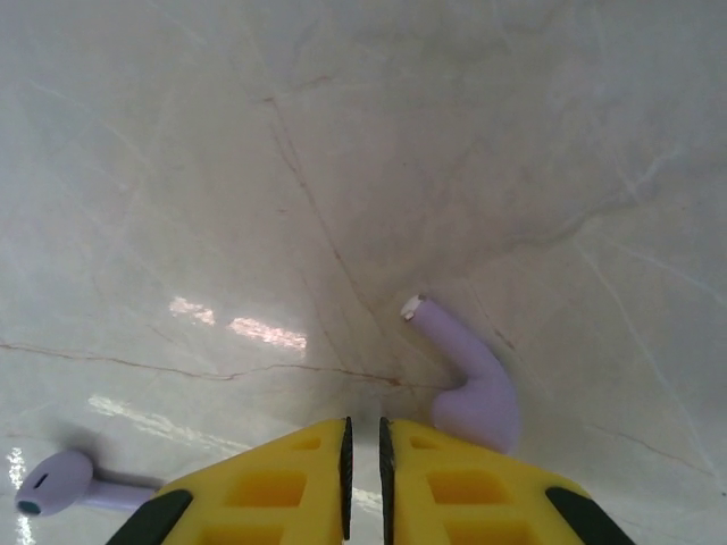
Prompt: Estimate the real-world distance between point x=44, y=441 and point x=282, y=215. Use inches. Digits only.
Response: 3.8

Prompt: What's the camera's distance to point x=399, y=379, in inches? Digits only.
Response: 3.6

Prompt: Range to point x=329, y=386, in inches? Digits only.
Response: 3.7

